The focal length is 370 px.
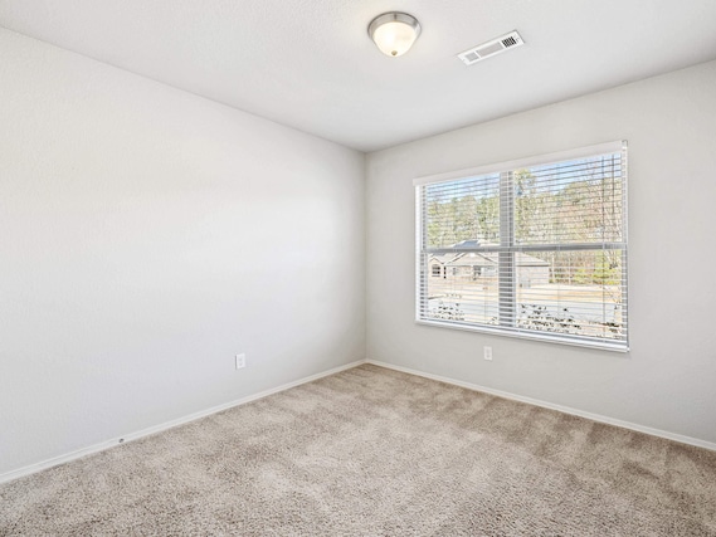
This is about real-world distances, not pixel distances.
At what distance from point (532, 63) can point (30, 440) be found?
382cm

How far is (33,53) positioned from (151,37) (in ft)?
2.28

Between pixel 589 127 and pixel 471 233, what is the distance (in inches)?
49.9

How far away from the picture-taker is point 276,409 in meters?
3.03

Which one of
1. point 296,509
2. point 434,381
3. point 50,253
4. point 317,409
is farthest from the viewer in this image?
point 434,381

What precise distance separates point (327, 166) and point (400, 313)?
5.81 ft

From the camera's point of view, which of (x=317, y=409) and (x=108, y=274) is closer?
(x=108, y=274)

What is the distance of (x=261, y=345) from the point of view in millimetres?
3321

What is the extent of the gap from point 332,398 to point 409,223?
1.94 meters

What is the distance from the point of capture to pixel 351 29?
2.03 metres

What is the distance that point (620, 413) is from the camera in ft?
8.52

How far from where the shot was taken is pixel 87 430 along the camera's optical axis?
239 centimetres

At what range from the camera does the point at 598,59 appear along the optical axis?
2264mm

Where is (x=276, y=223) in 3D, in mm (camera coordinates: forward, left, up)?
(3440, 757, 421)

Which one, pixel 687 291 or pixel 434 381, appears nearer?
pixel 687 291

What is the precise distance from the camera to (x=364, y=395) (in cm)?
330

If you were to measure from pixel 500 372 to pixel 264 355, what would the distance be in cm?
213

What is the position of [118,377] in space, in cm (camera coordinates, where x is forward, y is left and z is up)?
(252, 160, -73)

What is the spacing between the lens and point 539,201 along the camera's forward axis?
10.0 ft

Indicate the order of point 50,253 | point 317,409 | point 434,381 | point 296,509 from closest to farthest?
point 296,509, point 50,253, point 317,409, point 434,381

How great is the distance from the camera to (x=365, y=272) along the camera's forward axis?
4.35 meters

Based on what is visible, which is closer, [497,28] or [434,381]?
[497,28]

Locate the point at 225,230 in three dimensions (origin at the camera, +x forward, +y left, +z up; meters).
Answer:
(3.08, 1.09, 0.31)
